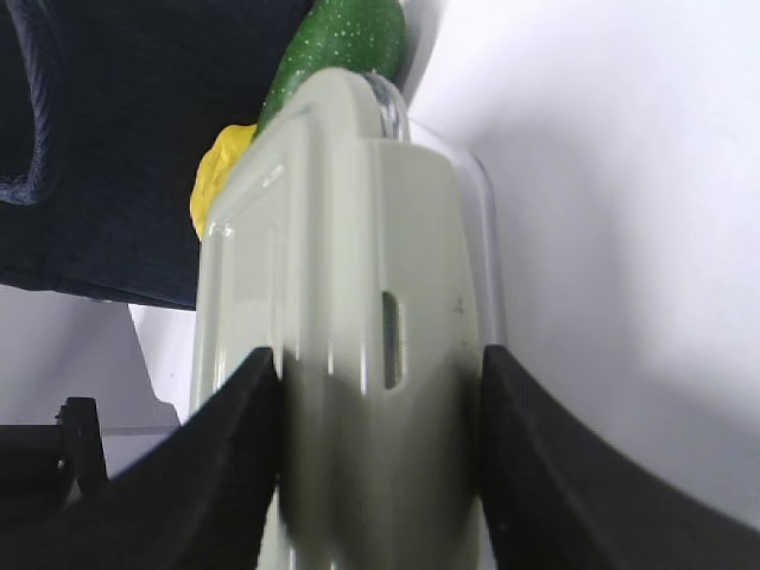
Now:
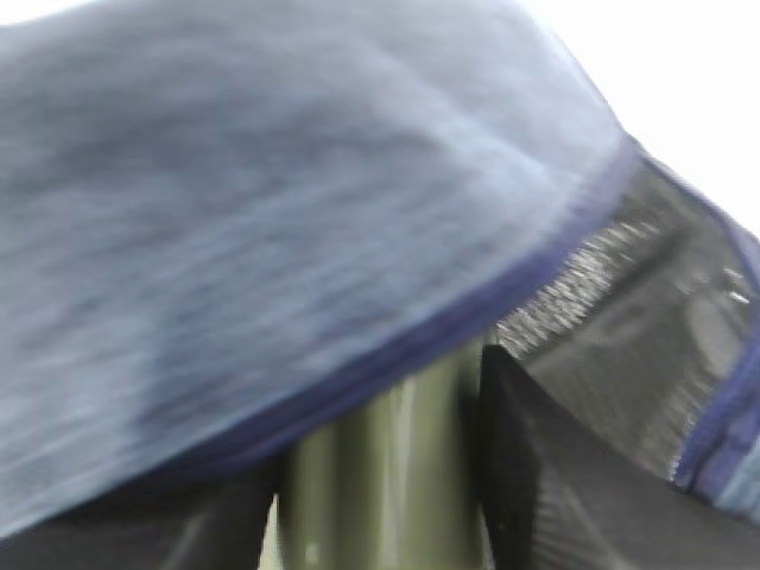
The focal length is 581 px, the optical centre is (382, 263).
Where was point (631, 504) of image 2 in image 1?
on the gripper
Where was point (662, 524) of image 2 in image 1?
on the gripper
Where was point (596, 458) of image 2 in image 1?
on the gripper
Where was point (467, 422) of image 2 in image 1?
on the gripper
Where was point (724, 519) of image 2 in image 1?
on the gripper
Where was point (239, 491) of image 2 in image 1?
on the gripper
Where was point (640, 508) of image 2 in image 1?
on the gripper
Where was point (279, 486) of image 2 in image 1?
on the gripper
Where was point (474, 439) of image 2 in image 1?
on the gripper
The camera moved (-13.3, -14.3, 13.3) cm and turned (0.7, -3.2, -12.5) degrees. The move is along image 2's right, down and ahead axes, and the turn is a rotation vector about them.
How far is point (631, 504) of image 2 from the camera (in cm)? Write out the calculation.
Match in image 1: it moves with the camera, so can't triangulate
Depth ≈ 6.7 cm
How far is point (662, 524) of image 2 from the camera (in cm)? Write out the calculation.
Match in image 1: it moves with the camera, so can't triangulate
Depth ≈ 6.2 cm
